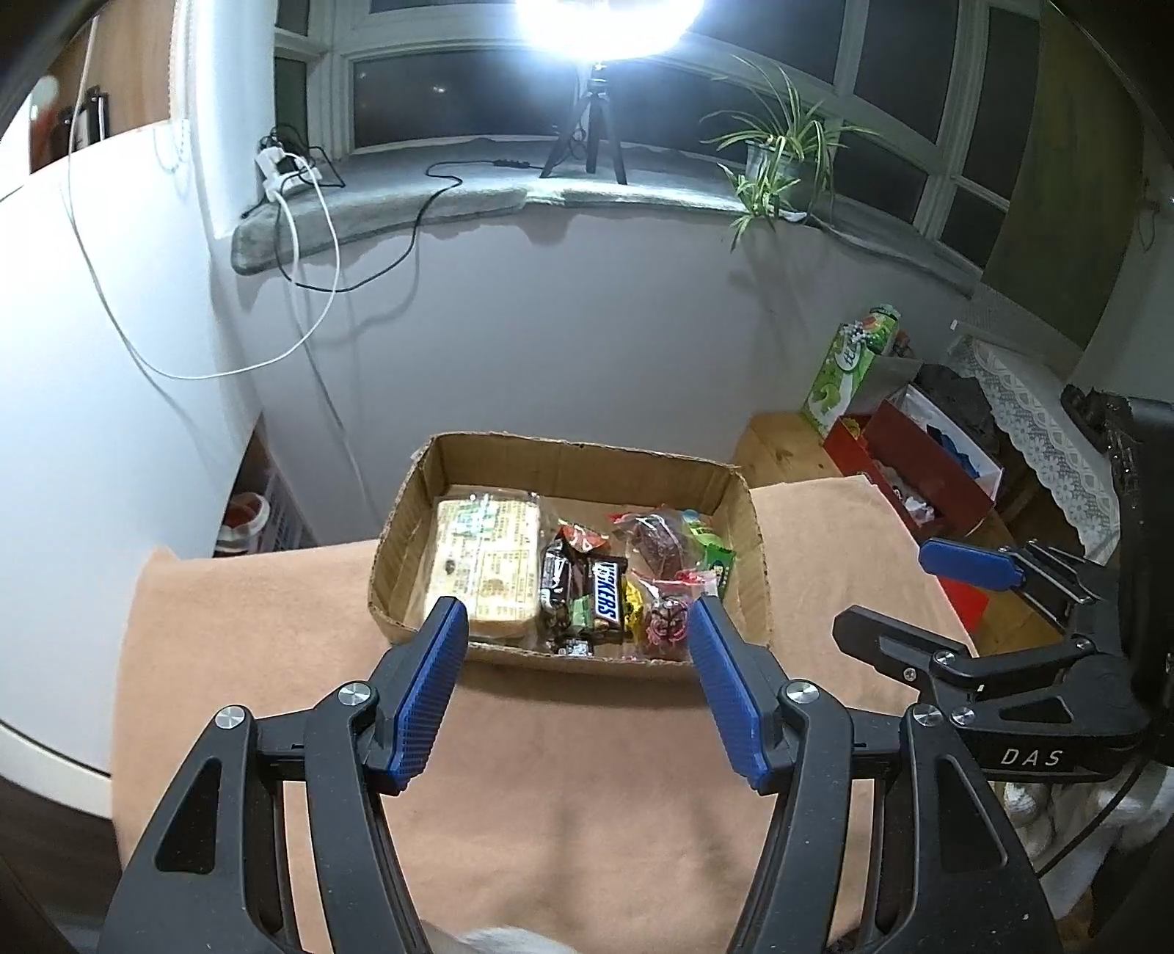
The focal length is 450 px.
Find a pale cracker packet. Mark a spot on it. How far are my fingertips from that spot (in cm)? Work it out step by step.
Where the fingertips would meet: pixel (577, 605), depth ≈ 13.1 cm
Pale cracker packet: pixel (485, 566), depth ≈ 30.1 cm
Forward = object depth - fingertip depth = 30.1 - 13.1 = 17.0 cm
Right of the fingertips ≈ -6.3 cm
Down from the fingertips ≈ 1.8 cm
Straight-line distance = √(forward² + right² + down²) = √(17.0² + (-6.3)² + 1.8²) = 18.2 cm
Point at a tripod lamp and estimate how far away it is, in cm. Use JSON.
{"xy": [593, 135], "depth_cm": 53.8}
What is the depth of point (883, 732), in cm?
6.5
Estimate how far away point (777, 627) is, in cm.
33.1
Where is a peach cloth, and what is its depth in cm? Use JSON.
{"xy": [573, 793], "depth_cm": 23.9}
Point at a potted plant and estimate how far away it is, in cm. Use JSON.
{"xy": [778, 155], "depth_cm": 47.9}
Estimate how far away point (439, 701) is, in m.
0.089
